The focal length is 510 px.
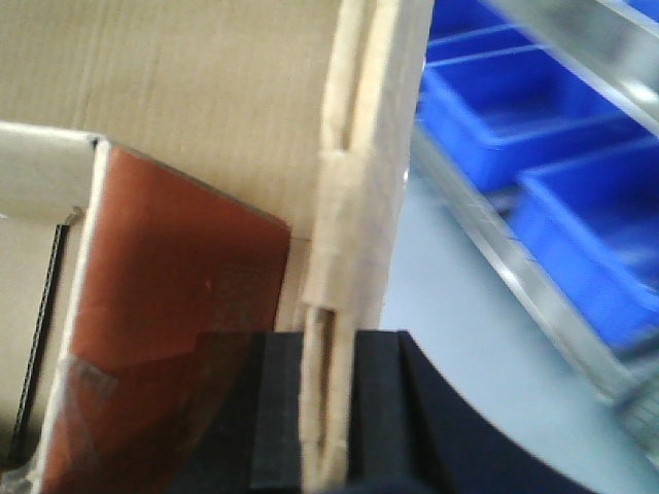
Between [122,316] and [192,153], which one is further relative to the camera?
[192,153]

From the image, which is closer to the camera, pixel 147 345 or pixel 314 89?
pixel 147 345

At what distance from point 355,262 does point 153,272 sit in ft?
0.215

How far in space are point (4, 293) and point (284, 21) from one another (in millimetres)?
212

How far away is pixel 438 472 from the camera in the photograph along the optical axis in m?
0.069

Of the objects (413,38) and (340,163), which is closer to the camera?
(340,163)

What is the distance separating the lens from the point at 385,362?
0.093 meters

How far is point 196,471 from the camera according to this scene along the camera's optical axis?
7.1 centimetres

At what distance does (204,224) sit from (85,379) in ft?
0.188

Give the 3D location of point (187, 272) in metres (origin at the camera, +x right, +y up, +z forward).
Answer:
(-0.042, -0.012, 0.151)

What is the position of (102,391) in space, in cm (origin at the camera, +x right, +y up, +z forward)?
(-5.4, -3.8, 12.3)

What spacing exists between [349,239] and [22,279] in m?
0.252

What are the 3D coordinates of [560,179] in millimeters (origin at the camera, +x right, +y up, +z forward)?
(450, 102, 991)

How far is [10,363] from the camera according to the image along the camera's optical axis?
0.884 feet

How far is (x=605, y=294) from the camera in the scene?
0.944m

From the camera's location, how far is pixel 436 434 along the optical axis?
0.075 metres

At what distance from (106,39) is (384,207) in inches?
9.69

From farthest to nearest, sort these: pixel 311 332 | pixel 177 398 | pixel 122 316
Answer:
pixel 177 398 > pixel 122 316 > pixel 311 332

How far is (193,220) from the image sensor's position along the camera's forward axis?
0.151m

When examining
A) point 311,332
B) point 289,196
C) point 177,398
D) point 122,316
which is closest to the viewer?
point 311,332

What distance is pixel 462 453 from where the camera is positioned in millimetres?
70

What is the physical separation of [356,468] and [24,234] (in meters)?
0.268

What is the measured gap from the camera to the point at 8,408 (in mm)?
263
